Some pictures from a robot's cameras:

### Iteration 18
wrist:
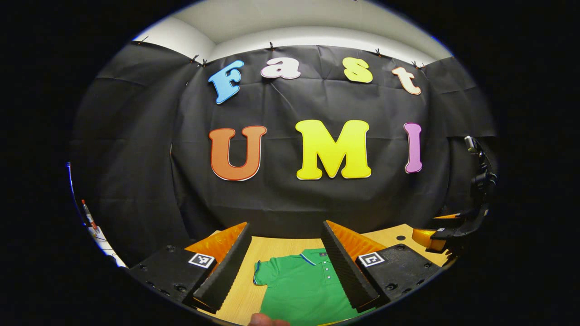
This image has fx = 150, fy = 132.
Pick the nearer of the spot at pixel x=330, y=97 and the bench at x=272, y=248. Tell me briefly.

The bench at x=272, y=248.

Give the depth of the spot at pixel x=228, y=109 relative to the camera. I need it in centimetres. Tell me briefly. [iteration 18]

Somewhere near 42.8 centimetres.


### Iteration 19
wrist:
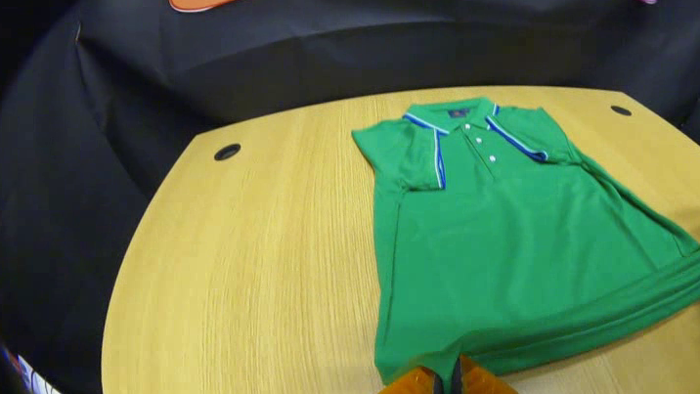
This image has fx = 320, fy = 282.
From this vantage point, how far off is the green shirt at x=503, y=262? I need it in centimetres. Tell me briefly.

Estimated at 25.3 centimetres.


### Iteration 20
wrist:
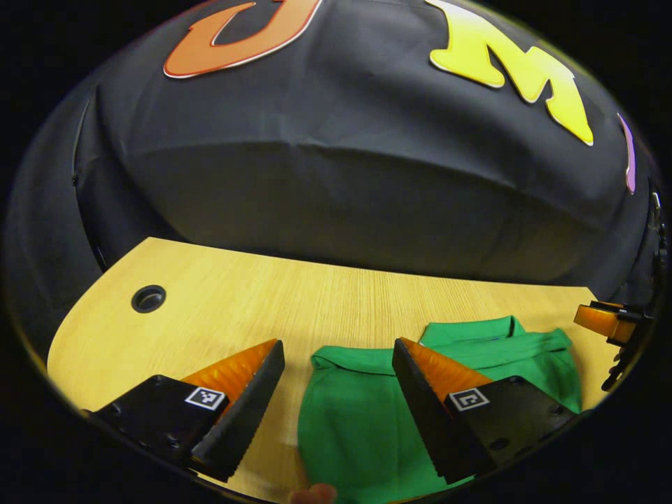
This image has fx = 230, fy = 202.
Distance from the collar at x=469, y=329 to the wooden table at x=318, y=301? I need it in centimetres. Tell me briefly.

Somewhere around 18.5 centimetres.

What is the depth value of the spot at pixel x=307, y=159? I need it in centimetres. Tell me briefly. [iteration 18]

Depth: 40.3 centimetres.

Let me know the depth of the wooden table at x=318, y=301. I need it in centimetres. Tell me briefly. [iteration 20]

Depth: 25.3 centimetres.

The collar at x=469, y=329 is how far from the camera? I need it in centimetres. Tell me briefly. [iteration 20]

21.7 centimetres, roughly.

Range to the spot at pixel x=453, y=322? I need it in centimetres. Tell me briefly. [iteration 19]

Estimated at 22.1 centimetres.

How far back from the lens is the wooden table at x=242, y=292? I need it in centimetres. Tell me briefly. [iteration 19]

About 29.6 centimetres from the camera.

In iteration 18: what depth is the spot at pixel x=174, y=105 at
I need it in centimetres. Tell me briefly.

Its depth is about 41.4 centimetres.

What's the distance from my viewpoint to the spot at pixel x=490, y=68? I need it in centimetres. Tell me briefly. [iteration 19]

Somewhere near 59.6 centimetres.

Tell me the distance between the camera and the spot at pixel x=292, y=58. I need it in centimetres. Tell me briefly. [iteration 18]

Close to 39.5 centimetres.

